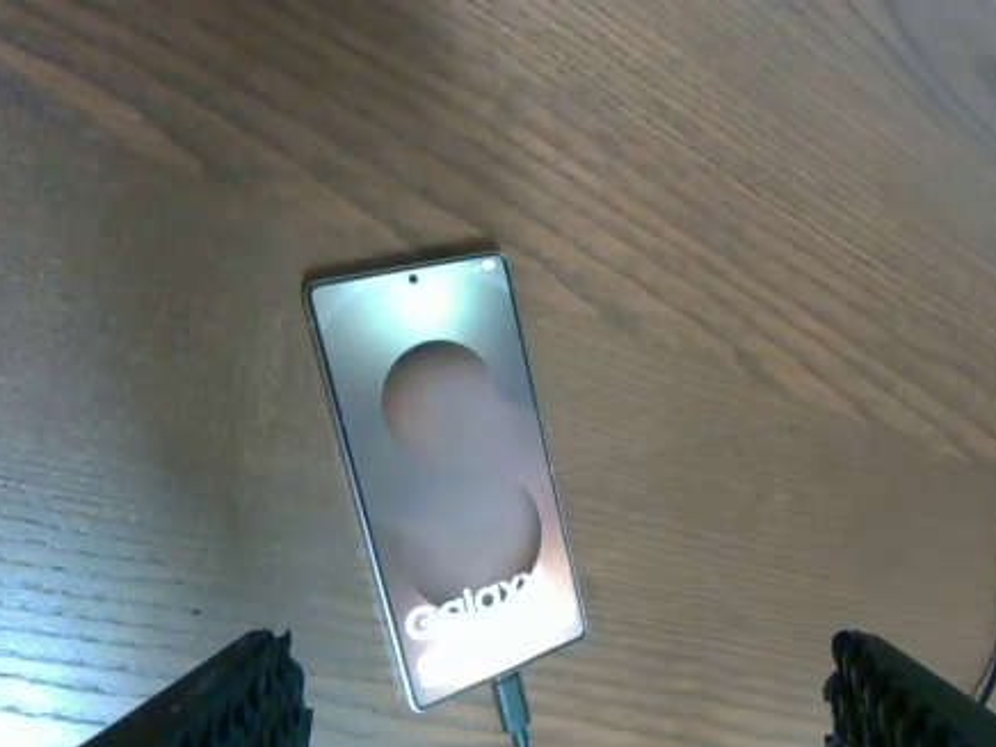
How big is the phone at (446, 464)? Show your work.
Physical size: about 15.9 cm
Edge pixels: (403, 267), (493, 675)
Size in pixels = sqrt((493 - 403)^2 + (675 - 267)^2) = 418 px
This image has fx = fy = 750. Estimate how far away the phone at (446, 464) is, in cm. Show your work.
Distance = focal length * physical size / size in pixels = 750 * 15.9 / 418 = 28.5 cm
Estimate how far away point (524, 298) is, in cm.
30.4
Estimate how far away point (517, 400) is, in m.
0.29
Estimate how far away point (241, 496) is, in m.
0.25
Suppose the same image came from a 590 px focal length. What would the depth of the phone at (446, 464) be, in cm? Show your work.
Distance = focal length * physical size / size in pixels = 590 * 15.9 / 418 = 22.4 cm
